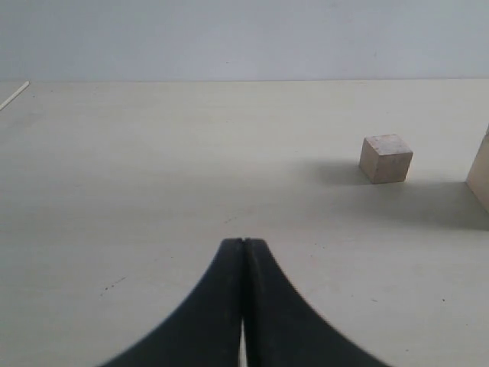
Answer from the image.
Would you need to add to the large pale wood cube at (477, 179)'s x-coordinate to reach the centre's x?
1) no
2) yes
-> 1)
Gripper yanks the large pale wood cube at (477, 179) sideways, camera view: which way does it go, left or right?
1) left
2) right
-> 1)
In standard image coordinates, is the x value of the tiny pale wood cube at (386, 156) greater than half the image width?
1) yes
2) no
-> 1)
